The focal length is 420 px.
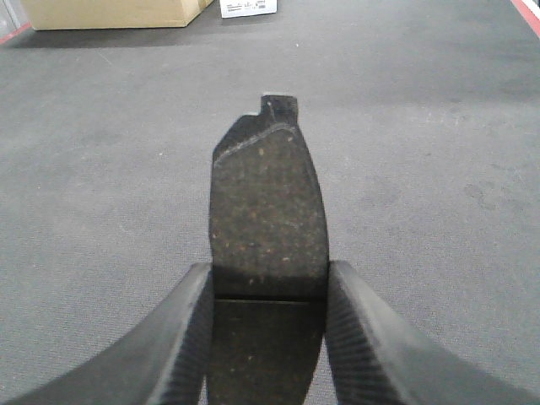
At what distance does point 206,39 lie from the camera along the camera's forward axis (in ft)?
3.069

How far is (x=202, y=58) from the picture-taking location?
2.807ft

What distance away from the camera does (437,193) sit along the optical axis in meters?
0.470

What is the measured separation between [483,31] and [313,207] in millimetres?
850

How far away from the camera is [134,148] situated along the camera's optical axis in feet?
2.020

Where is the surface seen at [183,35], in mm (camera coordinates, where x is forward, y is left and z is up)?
(974, 200, 362)

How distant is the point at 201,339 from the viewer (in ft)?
0.332

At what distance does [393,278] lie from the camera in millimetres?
390

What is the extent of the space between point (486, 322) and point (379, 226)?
134 millimetres

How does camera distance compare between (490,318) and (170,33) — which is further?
(170,33)

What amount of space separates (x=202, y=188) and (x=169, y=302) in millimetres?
430

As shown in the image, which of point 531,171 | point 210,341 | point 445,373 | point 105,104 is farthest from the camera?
point 105,104

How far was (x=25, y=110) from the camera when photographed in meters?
0.761

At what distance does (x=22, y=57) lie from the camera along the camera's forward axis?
38.48 inches

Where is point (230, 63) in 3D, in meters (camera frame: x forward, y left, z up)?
(0.823, 0.076, 0.249)

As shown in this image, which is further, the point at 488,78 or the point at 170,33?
the point at 170,33

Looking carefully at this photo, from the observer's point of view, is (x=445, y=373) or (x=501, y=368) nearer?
(x=445, y=373)

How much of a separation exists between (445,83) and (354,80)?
0.472 ft

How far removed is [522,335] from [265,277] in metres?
0.308

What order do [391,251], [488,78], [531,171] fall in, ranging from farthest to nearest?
[488,78], [531,171], [391,251]

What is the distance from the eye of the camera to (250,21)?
994 millimetres

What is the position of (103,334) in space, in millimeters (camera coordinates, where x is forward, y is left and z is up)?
(379, 150, -131)

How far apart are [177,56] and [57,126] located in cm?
29.9
